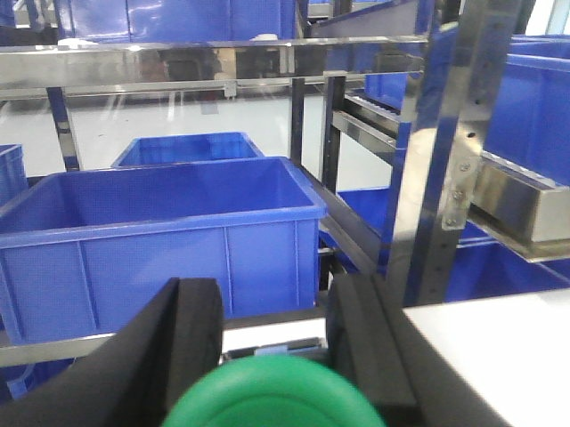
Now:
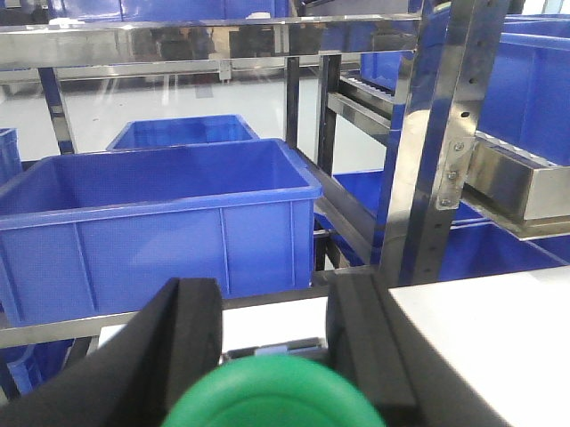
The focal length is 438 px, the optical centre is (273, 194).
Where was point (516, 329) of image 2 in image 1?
[525, 354]
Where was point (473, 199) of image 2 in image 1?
[479, 219]
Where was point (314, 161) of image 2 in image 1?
[319, 178]
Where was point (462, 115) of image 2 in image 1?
[468, 135]
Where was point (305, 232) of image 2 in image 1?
[309, 252]
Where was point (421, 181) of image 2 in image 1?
[427, 201]
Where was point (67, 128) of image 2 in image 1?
[73, 144]
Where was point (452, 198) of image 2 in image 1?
[459, 218]
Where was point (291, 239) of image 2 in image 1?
[296, 259]
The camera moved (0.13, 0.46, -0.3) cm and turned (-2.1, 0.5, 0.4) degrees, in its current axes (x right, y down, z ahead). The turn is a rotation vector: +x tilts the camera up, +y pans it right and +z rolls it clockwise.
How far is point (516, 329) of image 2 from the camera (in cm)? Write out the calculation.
Match in image 1: (525, 354)
Lens distortion: small
With the camera's turn undone = (525, 354) rotated by (2.1, -0.5, -0.4) degrees = (518, 334)
Disparity in y = 334 - 329 = 5 px, too small to triangulate
Estimated depth ≈ 54.7 cm
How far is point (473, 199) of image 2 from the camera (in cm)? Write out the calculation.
Match in image 1: (479, 219)
Lens distortion: small
With the camera's turn undone = (479, 219) rotated by (2.1, -0.5, -0.4) degrees = (474, 201)
Disparity in y = 201 - 199 = 2 px, too small to triangulate
Estimated depth ≈ 68.0 cm
